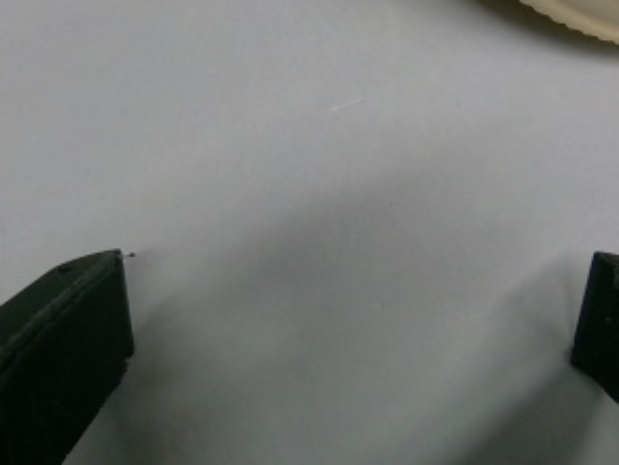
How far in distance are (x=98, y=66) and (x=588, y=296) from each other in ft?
0.459

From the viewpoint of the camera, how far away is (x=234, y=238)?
11.4 centimetres

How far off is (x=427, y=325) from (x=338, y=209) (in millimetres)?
36

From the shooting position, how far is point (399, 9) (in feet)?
0.475

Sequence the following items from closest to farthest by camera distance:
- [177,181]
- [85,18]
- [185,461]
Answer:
[185,461], [177,181], [85,18]

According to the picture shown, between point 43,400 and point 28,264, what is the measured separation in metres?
0.060

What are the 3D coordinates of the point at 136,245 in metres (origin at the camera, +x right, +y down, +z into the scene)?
(-0.042, 0.003, 0.113)

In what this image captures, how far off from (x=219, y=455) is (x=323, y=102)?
0.304 ft

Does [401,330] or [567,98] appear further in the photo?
[567,98]

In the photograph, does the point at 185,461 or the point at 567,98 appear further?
the point at 567,98

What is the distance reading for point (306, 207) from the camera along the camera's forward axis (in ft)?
0.383

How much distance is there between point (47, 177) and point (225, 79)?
55mm

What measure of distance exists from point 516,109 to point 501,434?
8.5 centimetres

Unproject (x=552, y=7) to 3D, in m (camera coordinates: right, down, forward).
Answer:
(0.067, -0.062, 0.127)

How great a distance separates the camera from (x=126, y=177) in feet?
0.397

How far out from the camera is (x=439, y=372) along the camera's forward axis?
10.0cm

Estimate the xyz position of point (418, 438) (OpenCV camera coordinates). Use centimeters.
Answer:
(2.3, 4.3, 9.5)

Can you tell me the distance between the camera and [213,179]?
121 mm

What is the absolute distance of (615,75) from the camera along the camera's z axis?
133 mm

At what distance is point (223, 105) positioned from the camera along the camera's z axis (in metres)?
0.130

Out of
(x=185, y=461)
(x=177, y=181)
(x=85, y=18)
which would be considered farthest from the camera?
(x=85, y=18)

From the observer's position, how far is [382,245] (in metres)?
0.112

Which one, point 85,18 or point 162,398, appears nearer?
point 162,398
